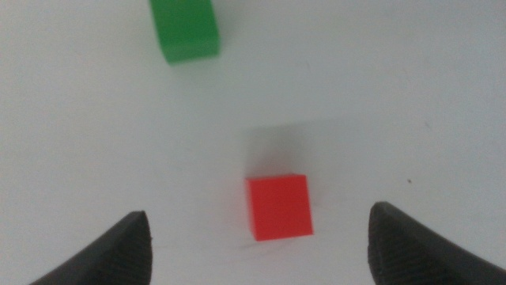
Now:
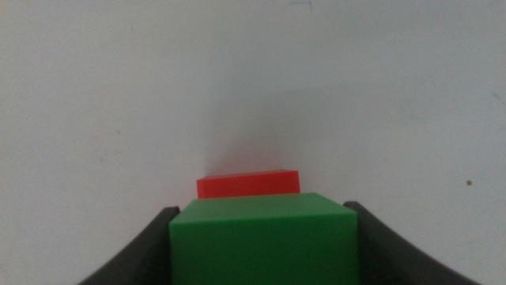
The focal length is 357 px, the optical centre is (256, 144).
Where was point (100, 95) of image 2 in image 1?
[185, 132]
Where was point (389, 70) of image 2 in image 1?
[368, 116]
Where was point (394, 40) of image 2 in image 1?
[371, 97]
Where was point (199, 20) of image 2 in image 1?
[247, 83]
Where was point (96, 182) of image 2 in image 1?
[184, 188]
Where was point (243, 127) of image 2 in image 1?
[275, 153]
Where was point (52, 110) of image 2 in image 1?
[155, 142]
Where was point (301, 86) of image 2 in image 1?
[312, 126]
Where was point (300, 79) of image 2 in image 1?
[311, 122]
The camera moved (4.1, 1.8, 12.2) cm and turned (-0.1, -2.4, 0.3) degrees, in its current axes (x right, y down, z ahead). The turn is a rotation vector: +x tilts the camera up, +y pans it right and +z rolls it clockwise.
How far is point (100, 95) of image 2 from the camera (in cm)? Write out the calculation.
In image 1: (185, 132)
Lens distortion: small
With the camera's turn undone = (185, 132) rotated by (0.1, 2.4, -0.3) degrees = (200, 132)
Disparity in x = 200 - 100 = 100 px
Pixels from centre = 200 - 256 = -56 px
Depth = (focal length * move right - pixels from centre * move ahead) / disparity = (357 * 4.1 - (-56) * 12.2) / 100 = (1463.7 - (-683.2)) / 100 = 2146.9 / 100 = 21.5 cm
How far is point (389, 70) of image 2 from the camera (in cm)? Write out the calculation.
In image 1: (368, 116)
Lens distortion: small
With the camera's turn undone = (368, 116) rotated by (0.1, 2.4, -0.3) degrees = (385, 114)
Disparity in y = 114 - 70 = 44 px
Pixels from centre = 114 - 144 = -30 px
Depth = (focal length * move down - pixels from centre * move ahead) / disparity = (357 * 1.8 - (-30) * 12.2) / 44 = (642.6 - (-366)) / 44 = 1008.6 / 44 = 22.9 cm
